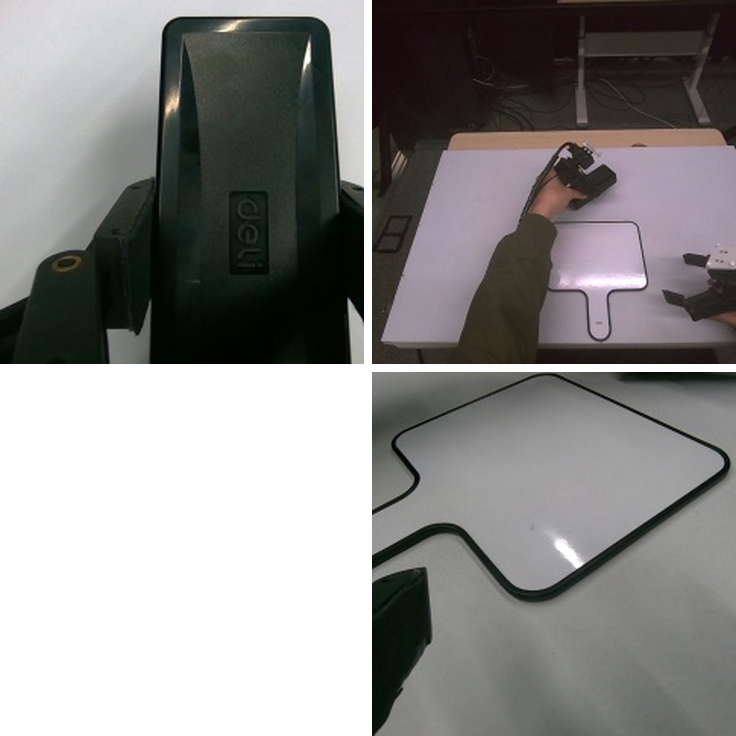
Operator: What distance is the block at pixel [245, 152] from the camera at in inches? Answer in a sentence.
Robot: The camera's distance to the block at pixel [245, 152] comes out to 3.1 inches.
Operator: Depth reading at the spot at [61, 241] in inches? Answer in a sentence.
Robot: The camera's distance to the spot at [61, 241] comes out to 5.5 inches.
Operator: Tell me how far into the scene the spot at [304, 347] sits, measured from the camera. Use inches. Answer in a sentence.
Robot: Relative to the camera, the spot at [304, 347] sits at a depth of 2.7 inches.
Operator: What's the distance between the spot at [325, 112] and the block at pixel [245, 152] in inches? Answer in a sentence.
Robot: The spot at [325, 112] and the block at pixel [245, 152] are 0.9 inches apart.
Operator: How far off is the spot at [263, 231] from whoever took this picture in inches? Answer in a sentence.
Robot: Measured from the camera, the spot at [263, 231] is 2.9 inches away.
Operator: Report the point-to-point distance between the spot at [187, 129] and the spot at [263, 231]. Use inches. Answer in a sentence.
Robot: Measured in 3D, the distance from the spot at [187, 129] to the spot at [263, 231] is 1.2 inches.
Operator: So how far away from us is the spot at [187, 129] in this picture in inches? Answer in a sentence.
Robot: From the look of it, the spot at [187, 129] is 3.2 inches from the camera.
